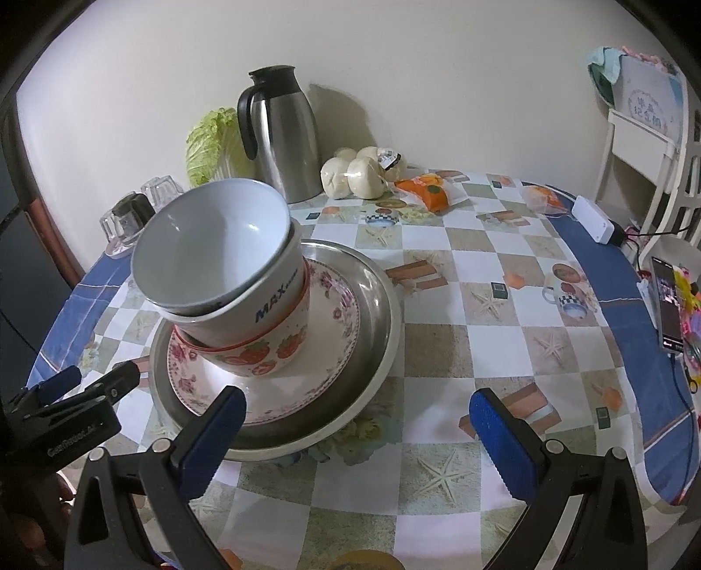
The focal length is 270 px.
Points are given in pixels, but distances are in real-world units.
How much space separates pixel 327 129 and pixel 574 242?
21.49 inches

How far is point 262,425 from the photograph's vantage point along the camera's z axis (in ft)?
0.513

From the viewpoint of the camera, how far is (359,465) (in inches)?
7.47

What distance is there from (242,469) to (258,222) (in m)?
0.203

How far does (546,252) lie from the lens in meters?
0.334

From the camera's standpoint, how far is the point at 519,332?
0.254m

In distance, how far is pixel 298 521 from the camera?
15.9 centimetres

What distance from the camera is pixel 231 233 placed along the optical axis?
6.99 inches

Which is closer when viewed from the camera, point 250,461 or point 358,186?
point 250,461

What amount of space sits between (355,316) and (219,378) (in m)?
0.132

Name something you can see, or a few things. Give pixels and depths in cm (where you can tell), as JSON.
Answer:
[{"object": "phone", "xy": [668, 303]}, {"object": "steel thermos jug", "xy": [285, 145], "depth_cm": 40.9}, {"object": "worktop", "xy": [438, 351], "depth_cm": 25.2}, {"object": "orange snack packet", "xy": [432, 195], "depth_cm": 39.8}]

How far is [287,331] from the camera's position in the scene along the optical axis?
171 mm

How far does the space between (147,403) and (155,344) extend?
9.0cm

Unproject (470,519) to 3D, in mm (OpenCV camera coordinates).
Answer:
(90, 163, 147)

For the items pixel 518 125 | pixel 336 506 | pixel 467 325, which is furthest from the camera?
pixel 518 125

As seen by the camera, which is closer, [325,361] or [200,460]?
[200,460]

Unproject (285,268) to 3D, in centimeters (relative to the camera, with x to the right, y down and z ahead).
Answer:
(-4.1, -2.4, 15.3)

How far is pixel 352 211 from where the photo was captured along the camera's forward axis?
433mm
